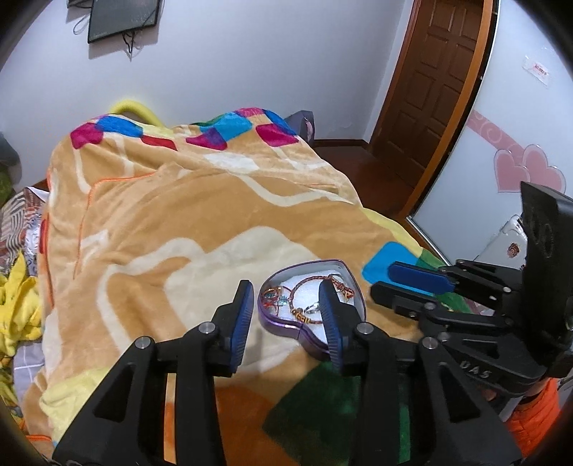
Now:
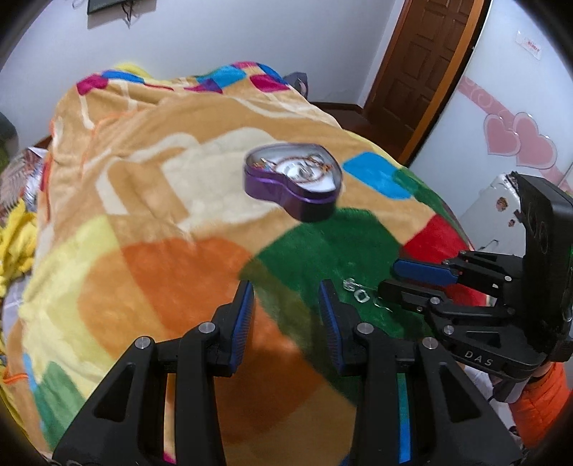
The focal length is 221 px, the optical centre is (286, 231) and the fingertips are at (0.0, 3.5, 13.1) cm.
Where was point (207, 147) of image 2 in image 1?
[213, 257]
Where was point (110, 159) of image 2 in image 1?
[107, 267]
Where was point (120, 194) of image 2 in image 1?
[126, 326]
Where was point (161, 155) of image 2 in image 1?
[163, 266]
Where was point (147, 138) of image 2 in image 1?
[146, 241]
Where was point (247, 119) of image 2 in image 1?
[255, 212]
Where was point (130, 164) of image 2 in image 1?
[129, 279]
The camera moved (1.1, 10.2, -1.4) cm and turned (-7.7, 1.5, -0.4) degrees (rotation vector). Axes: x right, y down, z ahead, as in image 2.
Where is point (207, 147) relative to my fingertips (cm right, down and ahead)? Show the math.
Match in image 1: (213, 257)
Lens distortion: too large to triangulate
Depth ≈ 25.2 cm
Right of the camera ≈ -10.1 cm
Down from the camera ≈ -10.6 cm
From the fingertips = (right, down, depth) − fingertips = (-10.1, -10.6, 25.2) − (0.0, 3.5, 13.1) = (-10.1, -14.1, 12.1) cm
Is that point where the fingertips would close? no
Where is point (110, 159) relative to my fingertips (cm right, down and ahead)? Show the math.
Match in image 1: (107, 267)
Lens distortion: too large to triangulate
Depth ≈ 19.7 cm
Right of the camera ≈ -21.9 cm
Down from the camera ≈ -8.9 cm
From the fingertips = (right, down, depth) − fingertips = (-21.9, -8.9, 19.7) − (0.0, 3.5, 13.1) = (-21.9, -12.4, 6.6) cm
Is that point where the fingertips would close? no
